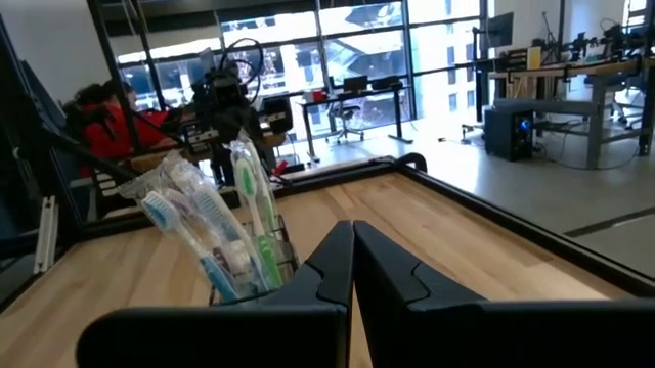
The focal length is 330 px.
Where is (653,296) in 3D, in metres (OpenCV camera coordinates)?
(0.313, 0.111, 0.315)

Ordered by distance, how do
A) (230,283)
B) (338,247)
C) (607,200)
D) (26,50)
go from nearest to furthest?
(338,247)
(230,283)
(607,200)
(26,50)

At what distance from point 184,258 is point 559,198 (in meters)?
2.540

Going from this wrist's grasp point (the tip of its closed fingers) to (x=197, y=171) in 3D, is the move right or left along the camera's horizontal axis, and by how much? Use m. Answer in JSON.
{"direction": "left", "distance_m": 0.108}

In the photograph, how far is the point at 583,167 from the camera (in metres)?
2.714

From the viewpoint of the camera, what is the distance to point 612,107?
9.561ft

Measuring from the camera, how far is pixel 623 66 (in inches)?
97.87

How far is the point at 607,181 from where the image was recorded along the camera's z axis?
2409 millimetres

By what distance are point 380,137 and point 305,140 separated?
102.1 centimetres

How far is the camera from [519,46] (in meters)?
3.645

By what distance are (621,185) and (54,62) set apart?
4.892 meters

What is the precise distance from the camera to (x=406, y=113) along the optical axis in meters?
4.898

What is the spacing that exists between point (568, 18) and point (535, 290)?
4213 millimetres

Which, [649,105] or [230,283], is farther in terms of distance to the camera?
[649,105]

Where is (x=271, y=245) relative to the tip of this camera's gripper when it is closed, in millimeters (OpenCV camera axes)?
(-55, 34, 164)

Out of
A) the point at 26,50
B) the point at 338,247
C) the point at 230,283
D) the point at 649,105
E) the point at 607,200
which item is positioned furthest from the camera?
the point at 26,50

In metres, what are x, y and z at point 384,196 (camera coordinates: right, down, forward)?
(0.118, 0.031, 0.670)

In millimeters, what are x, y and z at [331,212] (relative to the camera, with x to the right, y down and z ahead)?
(11, 59, 637)

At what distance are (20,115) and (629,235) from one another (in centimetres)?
251.9

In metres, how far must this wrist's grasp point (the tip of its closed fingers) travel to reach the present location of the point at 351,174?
0.685

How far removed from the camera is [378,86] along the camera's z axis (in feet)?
14.364

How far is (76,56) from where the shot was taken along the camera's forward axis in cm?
317.2

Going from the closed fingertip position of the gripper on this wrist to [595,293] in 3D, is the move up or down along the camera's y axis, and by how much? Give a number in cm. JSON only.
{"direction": "down", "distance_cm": 9.5}

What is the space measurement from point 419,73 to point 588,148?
2.575 m

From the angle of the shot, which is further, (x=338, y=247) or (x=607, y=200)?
(x=607, y=200)

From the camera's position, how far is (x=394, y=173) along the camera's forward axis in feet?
2.588

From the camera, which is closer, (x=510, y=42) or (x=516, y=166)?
(x=516, y=166)
